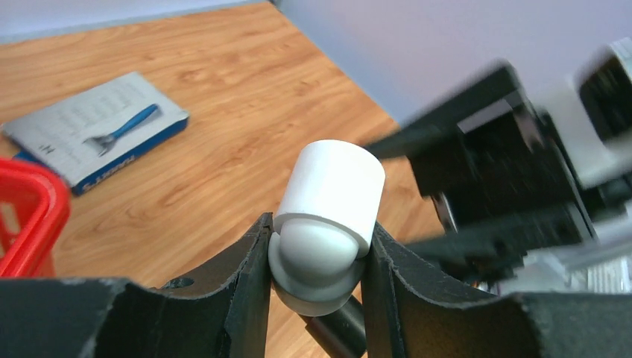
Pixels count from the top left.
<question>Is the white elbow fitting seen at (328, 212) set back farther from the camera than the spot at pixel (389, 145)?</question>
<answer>No</answer>
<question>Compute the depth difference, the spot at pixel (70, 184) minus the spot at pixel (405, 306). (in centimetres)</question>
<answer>31.5 cm</answer>
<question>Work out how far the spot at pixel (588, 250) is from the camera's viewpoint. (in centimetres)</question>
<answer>72.2 cm</answer>
